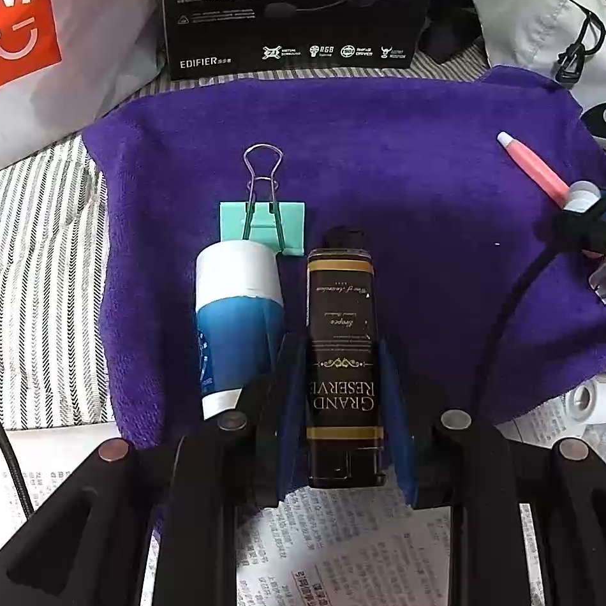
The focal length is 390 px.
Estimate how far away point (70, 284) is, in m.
0.17
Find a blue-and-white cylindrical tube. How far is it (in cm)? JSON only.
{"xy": [236, 320], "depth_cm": 13.8}
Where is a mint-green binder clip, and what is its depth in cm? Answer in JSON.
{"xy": [260, 223], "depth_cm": 18.5}
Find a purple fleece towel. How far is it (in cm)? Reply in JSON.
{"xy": [399, 134], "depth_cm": 25.6}
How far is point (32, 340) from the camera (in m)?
0.15
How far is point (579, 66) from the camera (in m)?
0.25
